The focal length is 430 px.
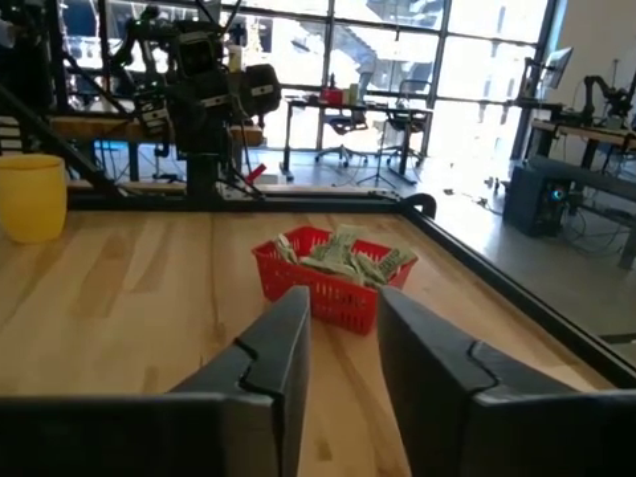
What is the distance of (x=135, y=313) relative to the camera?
42.4 centimetres

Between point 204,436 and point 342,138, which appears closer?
point 204,436

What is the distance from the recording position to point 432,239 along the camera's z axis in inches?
27.61

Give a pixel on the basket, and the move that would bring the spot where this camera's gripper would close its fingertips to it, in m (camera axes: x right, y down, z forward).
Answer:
[321, 294], offset (-0.006, 0.037, 0.317)

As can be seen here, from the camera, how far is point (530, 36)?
4.54m

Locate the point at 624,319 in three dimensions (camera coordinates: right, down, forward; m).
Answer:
(1.616, 0.429, 2.281)

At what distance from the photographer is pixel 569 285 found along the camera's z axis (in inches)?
102.77

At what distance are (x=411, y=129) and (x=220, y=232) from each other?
4.23 meters

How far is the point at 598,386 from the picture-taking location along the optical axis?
37.9 cm

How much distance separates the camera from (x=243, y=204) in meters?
0.75

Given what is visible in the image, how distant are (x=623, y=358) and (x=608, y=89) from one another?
376.8 cm

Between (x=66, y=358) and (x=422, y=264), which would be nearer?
(x=66, y=358)

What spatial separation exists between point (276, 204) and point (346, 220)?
12.7 centimetres

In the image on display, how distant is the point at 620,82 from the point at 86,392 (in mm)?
4490

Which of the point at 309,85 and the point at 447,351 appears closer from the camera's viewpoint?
the point at 447,351

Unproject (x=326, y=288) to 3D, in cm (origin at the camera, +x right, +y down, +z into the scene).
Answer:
(0.8, 4.8, 41.9)

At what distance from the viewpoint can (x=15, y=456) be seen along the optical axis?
0.04 meters

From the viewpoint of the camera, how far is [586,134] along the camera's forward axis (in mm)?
3140
